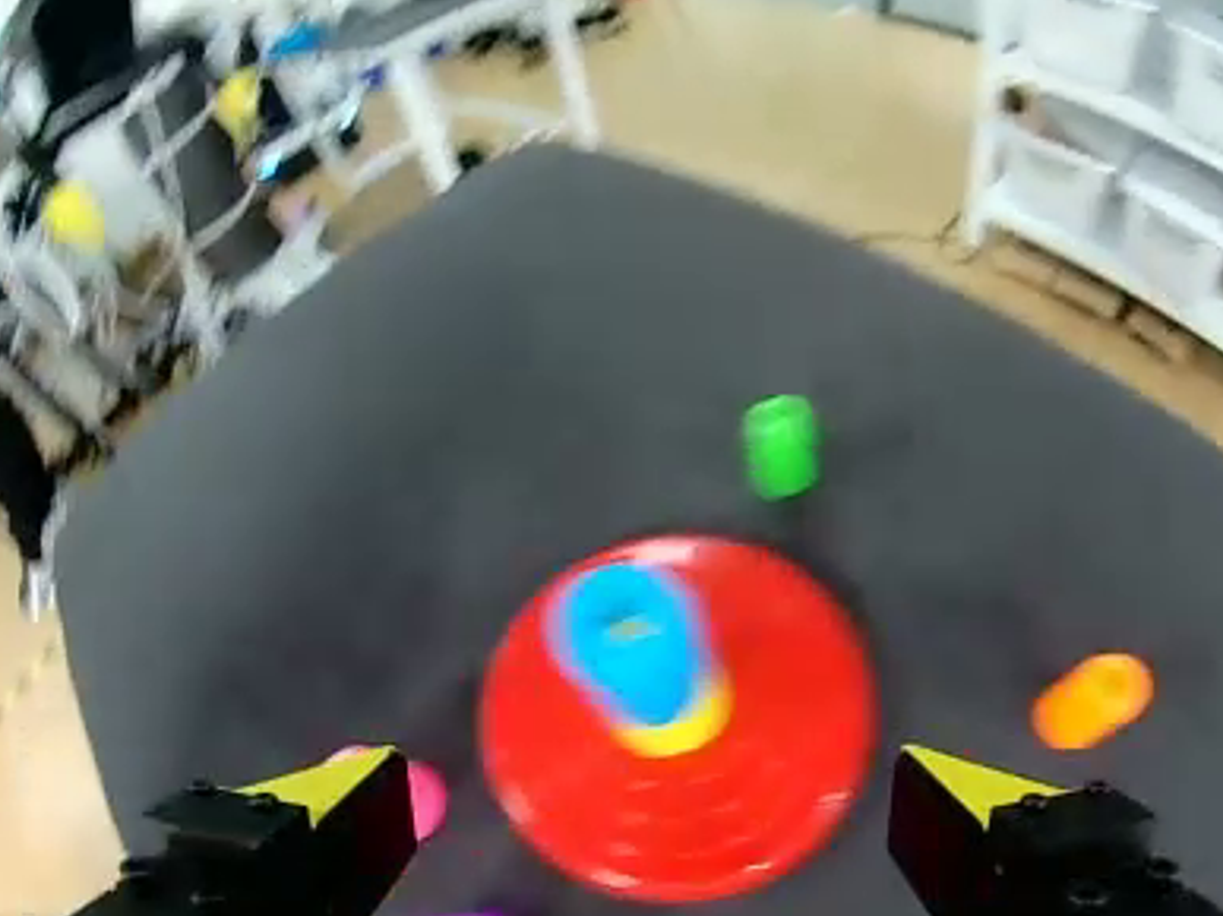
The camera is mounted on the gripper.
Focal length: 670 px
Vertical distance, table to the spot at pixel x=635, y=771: 0.026 metres.
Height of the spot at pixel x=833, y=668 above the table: 0.024 metres.
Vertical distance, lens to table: 0.302 metres.
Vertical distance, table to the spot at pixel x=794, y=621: 0.024 metres.
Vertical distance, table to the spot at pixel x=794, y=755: 0.025 metres.
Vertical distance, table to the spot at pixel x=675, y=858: 0.025 metres.
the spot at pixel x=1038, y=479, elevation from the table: 0.000 metres.
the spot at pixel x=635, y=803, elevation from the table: 0.026 metres.
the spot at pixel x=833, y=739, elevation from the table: 0.024 metres.
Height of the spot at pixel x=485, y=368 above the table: 0.000 metres.
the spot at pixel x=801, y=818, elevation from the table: 0.024 metres.
